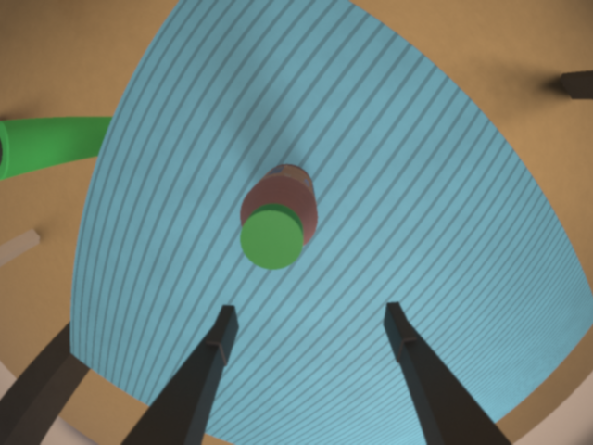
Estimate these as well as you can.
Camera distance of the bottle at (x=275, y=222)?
12.1 centimetres
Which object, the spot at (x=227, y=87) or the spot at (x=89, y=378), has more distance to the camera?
the spot at (x=89, y=378)
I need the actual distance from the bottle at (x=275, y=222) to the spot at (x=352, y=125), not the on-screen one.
14.0 centimetres
